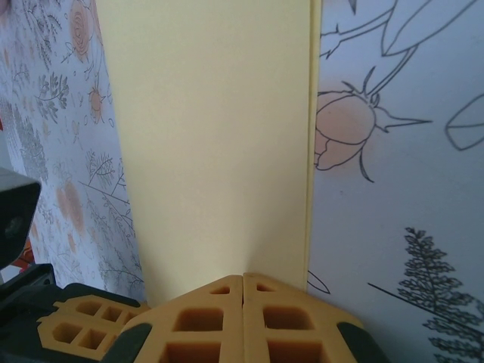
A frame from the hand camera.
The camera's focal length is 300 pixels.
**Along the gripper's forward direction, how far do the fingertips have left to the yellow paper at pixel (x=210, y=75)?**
about 2.1 cm

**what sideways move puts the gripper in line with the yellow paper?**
1.0 cm to the left

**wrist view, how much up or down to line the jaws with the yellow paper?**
6.1 cm up

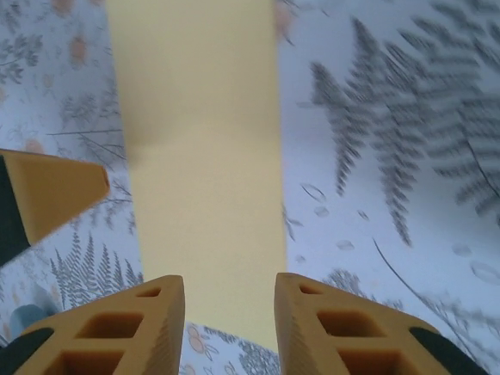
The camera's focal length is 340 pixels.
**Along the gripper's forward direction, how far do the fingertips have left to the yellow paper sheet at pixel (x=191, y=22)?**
about 9.8 cm

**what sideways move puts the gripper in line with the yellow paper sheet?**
1.7 cm to the left

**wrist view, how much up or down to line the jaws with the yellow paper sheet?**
6.3 cm up

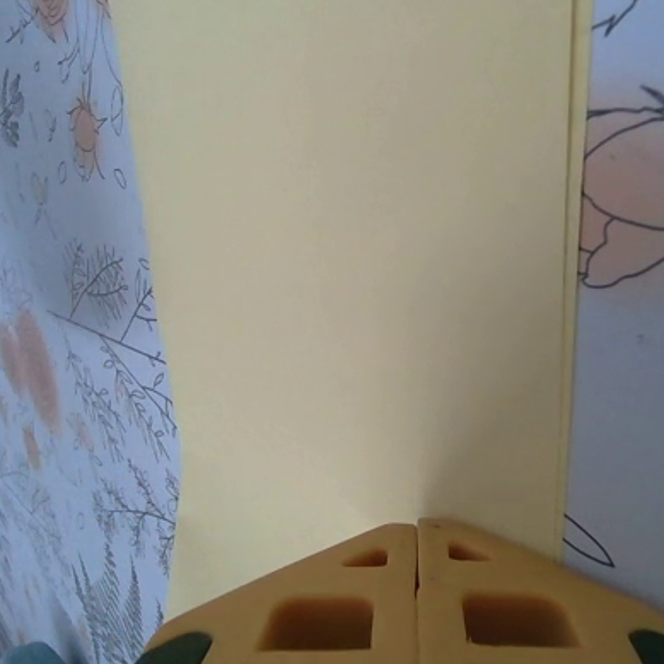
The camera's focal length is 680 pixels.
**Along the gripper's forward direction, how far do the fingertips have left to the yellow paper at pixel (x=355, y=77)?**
about 1.9 cm

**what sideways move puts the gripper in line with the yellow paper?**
0.8 cm to the left

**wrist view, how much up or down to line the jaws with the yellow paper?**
6.1 cm up

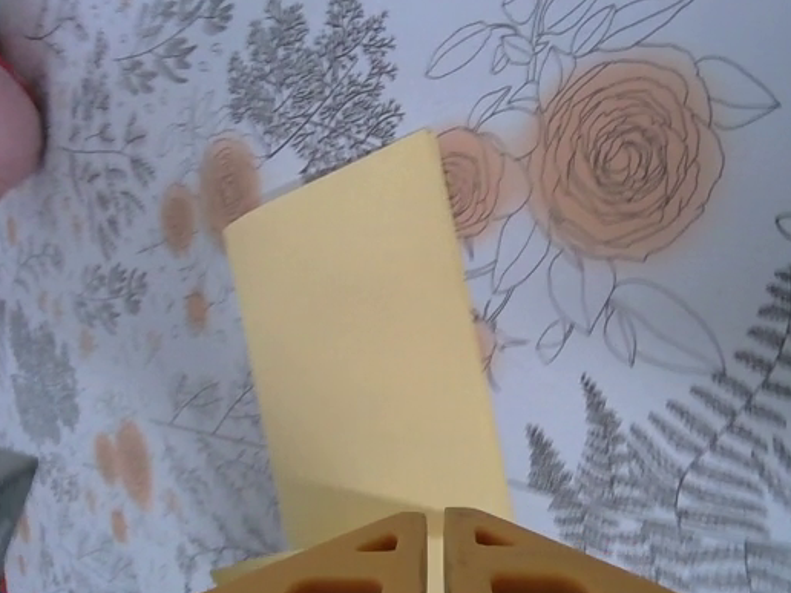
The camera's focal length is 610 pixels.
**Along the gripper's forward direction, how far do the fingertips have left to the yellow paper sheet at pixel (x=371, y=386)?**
about 8.0 cm

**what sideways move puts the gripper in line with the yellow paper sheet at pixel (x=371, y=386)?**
1.8 cm to the left

